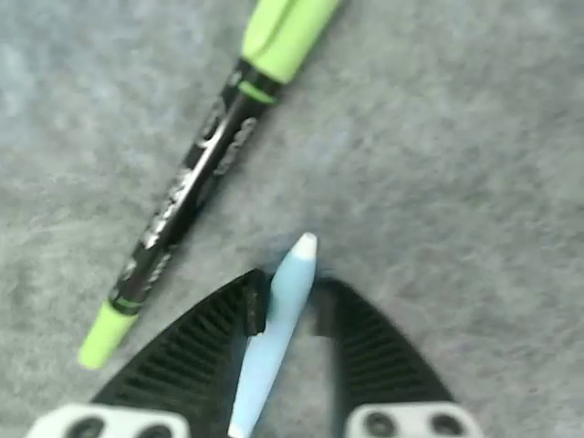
<question>Less than 70 mm from the camera: is that where the spot at pixel [92, 24] is? Yes or no?</question>
<answer>no</answer>
<question>Compute the depth of the marker @ [196, 187] in camera coordinates. Answer in mm.</question>
<answer>110 mm</answer>
<question>the spot at pixel [374, 400] further from lens than the light blue pen @ [275, 329]
Yes or no?</question>
<answer>no</answer>
<question>Of the spot at pixel [270, 409] and the spot at pixel [258, 224], which is a longer way from the camera?</question>
<answer>the spot at pixel [270, 409]</answer>
<question>Distance of the spot at pixel [172, 317] from the lens? Answer in mm.</question>
<answer>135 mm</answer>
<question>Estimate the camera's range to the spot at pixel [351, 264]. Answer in mm.</question>
<answer>123 mm</answer>
<question>Estimate depth: the spot at pixel [441, 128]. Answer in mm.</question>
<answer>108 mm</answer>
